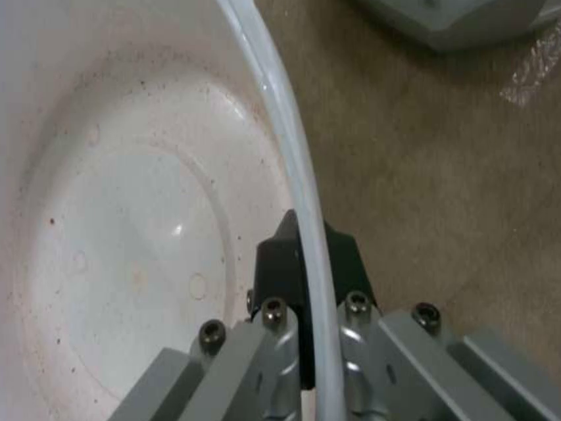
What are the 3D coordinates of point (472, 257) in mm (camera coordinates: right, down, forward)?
(353, 65, 598)

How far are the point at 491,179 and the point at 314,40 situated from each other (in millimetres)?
396

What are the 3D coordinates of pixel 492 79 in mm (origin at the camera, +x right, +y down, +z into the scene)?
(383, -177, 581)

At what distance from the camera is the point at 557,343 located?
56.9 cm

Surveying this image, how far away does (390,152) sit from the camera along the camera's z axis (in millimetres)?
637

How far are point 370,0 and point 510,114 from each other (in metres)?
0.292

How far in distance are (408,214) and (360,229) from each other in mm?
95

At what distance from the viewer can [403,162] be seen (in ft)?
2.069

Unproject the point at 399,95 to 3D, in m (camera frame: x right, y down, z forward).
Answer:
(0.233, -0.168, 0.630)

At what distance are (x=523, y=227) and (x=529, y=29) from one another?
24.9 centimetres

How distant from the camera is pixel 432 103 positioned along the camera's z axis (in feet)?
2.011

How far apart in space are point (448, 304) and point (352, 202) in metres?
0.228

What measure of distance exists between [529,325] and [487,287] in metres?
0.082

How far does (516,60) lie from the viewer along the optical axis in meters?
0.569

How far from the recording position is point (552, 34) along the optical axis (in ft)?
1.808

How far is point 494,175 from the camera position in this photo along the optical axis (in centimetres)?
58.4

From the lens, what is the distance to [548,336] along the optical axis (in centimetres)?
57.1

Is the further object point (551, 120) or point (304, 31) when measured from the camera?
point (304, 31)

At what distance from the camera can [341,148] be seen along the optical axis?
667 millimetres
